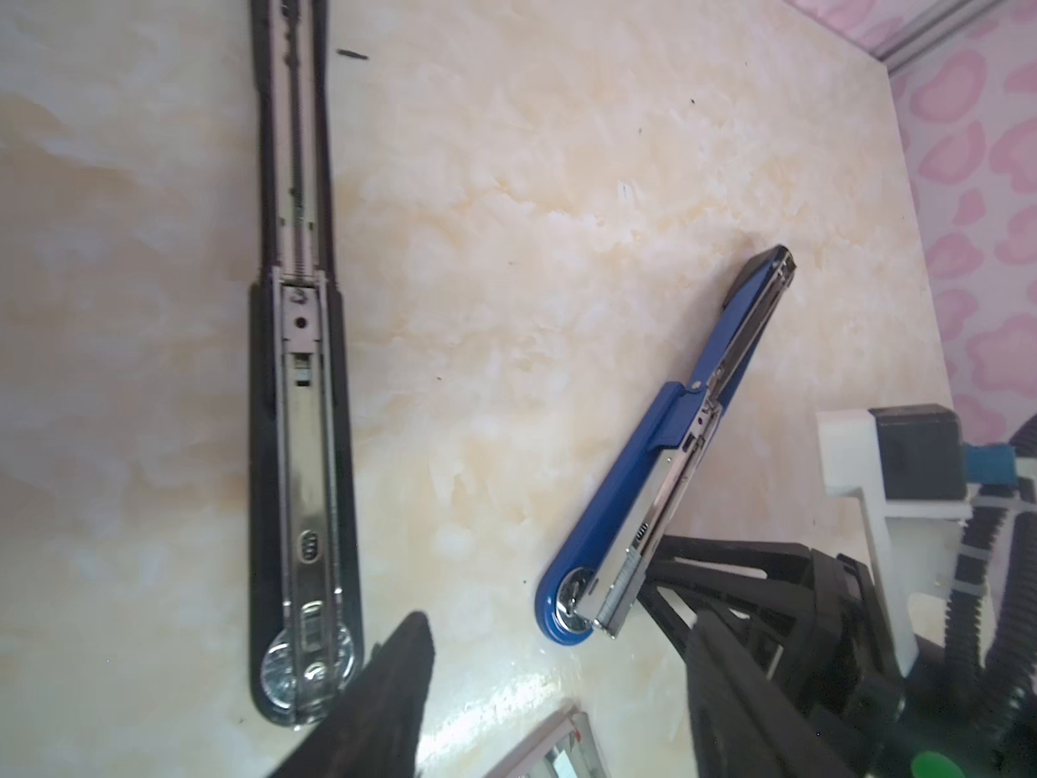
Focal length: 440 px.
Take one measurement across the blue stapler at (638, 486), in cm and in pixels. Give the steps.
Actual span ≈ 27.4 cm
Endpoints: (561, 643), (751, 258)
Span in pixels = √((751 - 561)² + (643 - 258)²) = 429 px
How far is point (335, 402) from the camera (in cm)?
17.5
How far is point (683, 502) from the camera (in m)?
0.27
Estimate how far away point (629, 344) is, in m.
0.26
